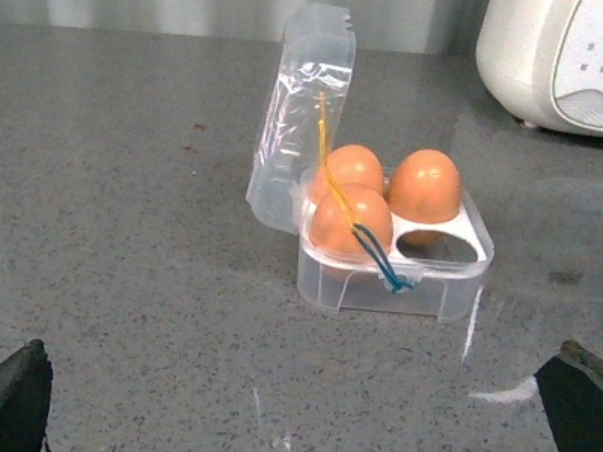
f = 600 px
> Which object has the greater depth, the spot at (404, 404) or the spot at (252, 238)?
the spot at (252, 238)
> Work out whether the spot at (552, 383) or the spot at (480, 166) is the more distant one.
the spot at (480, 166)
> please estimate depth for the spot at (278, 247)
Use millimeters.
364 mm
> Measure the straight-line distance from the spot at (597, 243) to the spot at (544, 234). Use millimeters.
33 mm
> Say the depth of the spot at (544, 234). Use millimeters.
414 mm
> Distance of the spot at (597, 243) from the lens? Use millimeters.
411 mm
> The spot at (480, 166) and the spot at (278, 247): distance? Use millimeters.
212 mm
